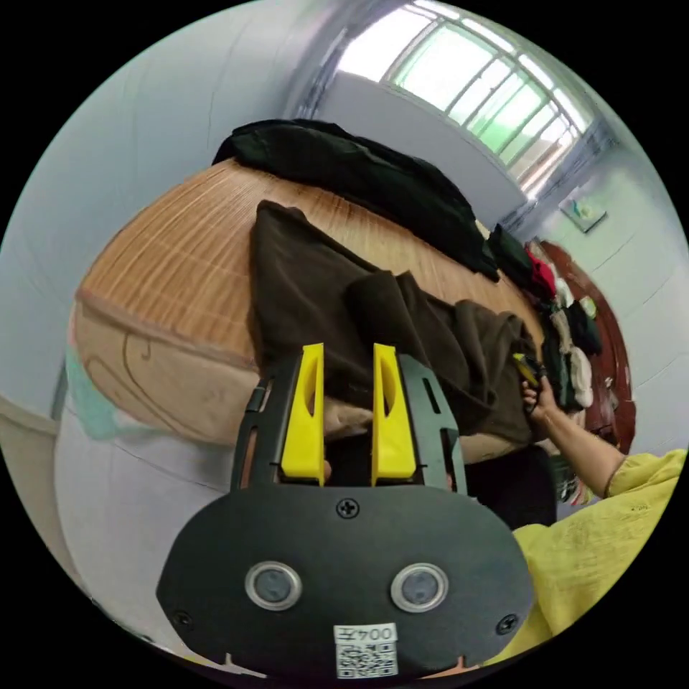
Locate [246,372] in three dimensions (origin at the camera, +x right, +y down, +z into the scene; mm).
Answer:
(-114, 24, 214)

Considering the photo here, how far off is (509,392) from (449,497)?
563mm

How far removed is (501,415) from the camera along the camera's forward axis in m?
0.384

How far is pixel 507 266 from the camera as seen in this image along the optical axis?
0.969 m

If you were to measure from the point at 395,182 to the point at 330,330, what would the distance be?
0.547 meters

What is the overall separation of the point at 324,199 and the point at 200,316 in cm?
45.3

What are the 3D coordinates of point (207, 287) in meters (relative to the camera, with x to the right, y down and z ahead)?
(-0.183, -0.083, 0.222)

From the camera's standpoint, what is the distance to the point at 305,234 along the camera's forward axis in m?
0.301

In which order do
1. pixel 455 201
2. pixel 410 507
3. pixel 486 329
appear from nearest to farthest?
pixel 410 507, pixel 486 329, pixel 455 201

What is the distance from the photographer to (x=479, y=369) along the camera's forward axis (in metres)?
0.328

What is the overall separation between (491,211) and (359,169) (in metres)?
2.674

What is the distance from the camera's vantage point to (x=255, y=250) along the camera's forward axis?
24.6 centimetres

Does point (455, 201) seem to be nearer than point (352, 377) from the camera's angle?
No

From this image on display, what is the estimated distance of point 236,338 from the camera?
0.723 feet

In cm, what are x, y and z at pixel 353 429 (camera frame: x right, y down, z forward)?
(1.0, 10.9, 27.1)

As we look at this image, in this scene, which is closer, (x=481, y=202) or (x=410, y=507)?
(x=410, y=507)

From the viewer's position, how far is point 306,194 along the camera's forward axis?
0.425 m

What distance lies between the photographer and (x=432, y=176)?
52.4 cm

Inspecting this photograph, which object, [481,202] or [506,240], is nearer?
[506,240]

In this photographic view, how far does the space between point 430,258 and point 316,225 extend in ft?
1.176

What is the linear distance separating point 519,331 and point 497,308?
0.157 m

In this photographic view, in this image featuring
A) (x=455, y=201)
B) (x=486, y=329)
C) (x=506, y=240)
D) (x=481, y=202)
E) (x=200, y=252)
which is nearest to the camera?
(x=200, y=252)

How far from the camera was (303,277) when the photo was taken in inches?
10.52
